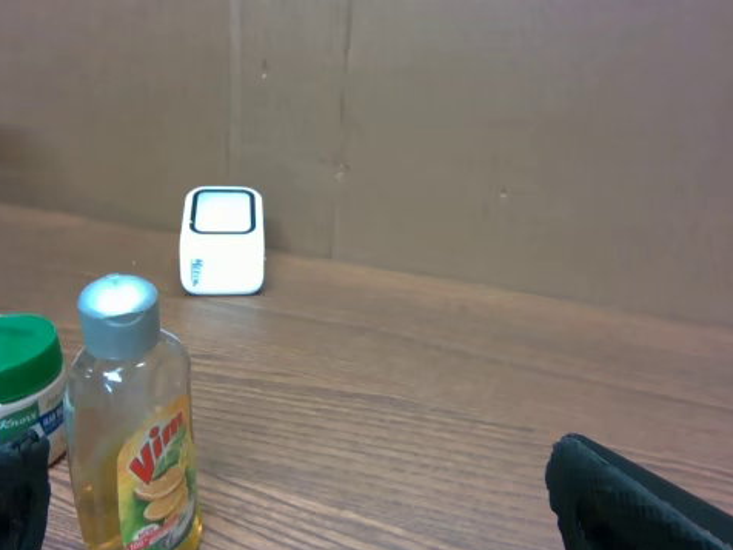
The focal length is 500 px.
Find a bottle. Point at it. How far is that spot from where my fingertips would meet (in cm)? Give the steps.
Where the fingertips would meet: at (310, 458), depth ≈ 9.5 cm
Bottle: at (128, 416), depth ≈ 21.3 cm
Forward = object depth - fingertip depth = 21.3 - 9.5 = 11.8 cm
Right of the fingertips ≈ -7.8 cm
Down from the fingertips ≈ 2.6 cm
Total distance = √(forward² + right² + down²) = √(11.8² + (-7.8)² + 2.6²) = 14.4 cm
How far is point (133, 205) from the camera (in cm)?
73.5
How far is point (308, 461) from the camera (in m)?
0.34
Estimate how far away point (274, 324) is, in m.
0.50
